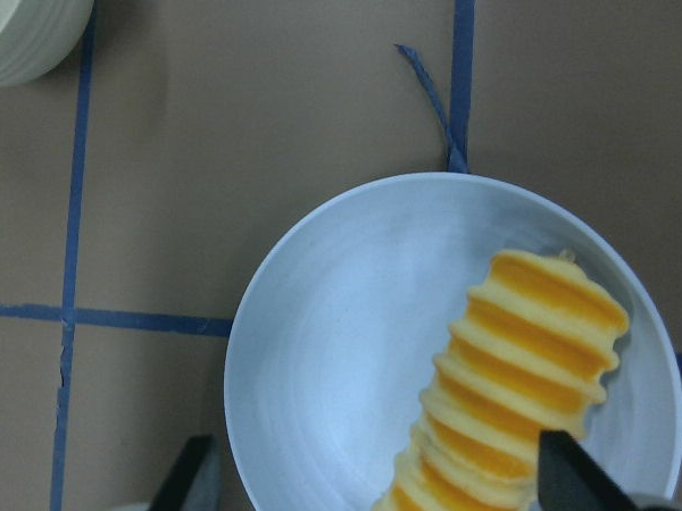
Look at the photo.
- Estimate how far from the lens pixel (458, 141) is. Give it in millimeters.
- 261 mm.
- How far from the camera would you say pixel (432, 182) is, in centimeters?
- 23.8 cm.
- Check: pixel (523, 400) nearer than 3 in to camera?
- No.
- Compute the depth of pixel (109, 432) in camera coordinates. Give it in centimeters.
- 32.0 cm.
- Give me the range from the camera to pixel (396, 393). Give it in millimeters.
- 262 mm.
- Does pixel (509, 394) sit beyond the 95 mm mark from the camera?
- Yes.
